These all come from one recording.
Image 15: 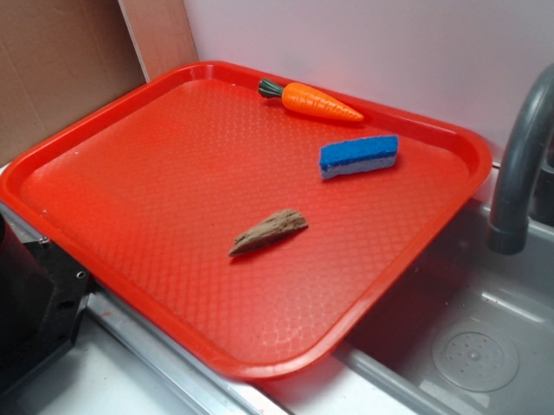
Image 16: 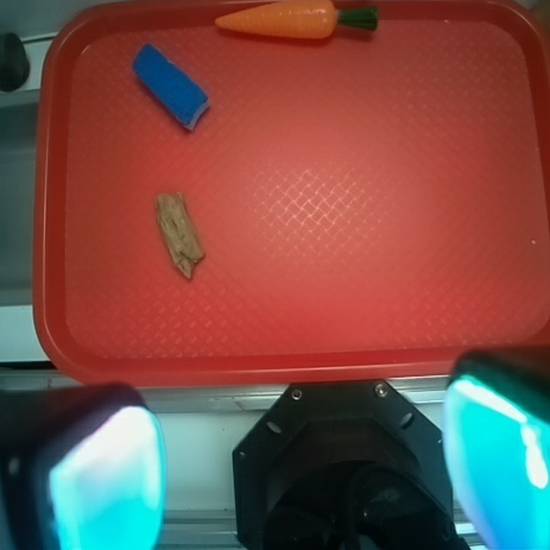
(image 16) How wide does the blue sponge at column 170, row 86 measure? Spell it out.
three centimetres
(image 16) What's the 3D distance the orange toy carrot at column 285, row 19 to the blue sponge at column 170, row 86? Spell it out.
ten centimetres
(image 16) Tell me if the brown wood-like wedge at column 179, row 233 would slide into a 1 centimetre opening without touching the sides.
no
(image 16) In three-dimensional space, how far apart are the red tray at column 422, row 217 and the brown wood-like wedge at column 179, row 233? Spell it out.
eighteen centimetres
